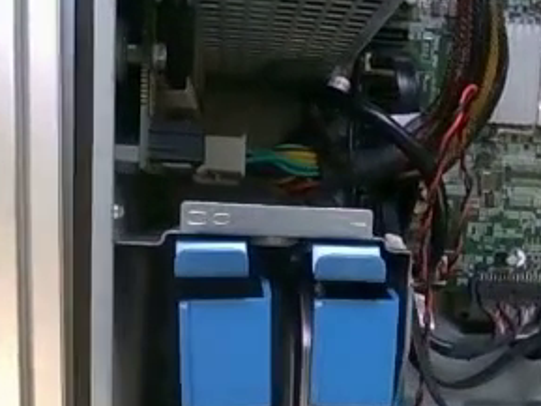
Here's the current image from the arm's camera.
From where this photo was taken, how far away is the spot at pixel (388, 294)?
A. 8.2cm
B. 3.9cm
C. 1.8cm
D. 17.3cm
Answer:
D
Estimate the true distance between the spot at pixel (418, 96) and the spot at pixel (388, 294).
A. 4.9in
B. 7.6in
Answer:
A
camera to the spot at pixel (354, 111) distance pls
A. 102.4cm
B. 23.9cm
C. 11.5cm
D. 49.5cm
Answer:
B
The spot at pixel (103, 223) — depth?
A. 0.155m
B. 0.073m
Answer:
A
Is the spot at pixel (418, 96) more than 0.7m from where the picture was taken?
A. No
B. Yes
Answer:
A
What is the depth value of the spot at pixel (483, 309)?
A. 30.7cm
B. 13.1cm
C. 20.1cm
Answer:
A
